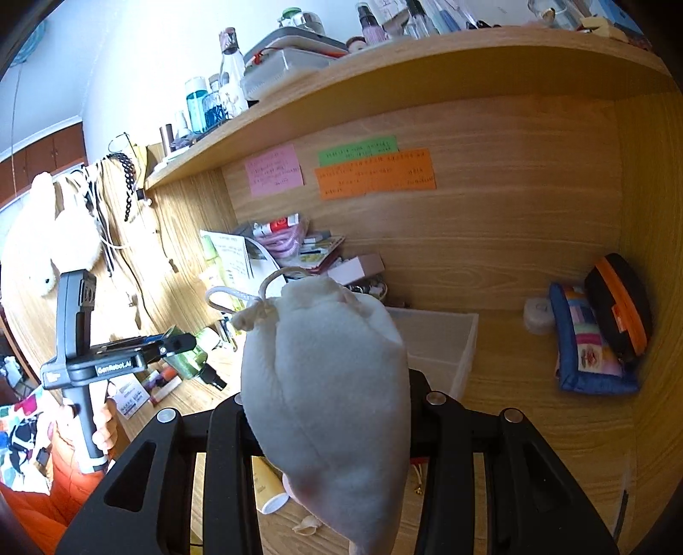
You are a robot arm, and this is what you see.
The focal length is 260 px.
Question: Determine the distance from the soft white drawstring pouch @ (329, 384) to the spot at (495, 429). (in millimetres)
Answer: Roughly 57 mm in a straight line.

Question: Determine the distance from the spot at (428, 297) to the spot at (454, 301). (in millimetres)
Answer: Roughly 48 mm in a straight line.

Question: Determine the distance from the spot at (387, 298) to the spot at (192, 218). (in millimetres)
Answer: Roughly 447 mm in a straight line.

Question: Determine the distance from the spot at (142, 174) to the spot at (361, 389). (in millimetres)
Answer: Roughly 528 mm in a straight line.

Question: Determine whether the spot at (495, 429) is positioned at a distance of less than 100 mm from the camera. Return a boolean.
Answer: true

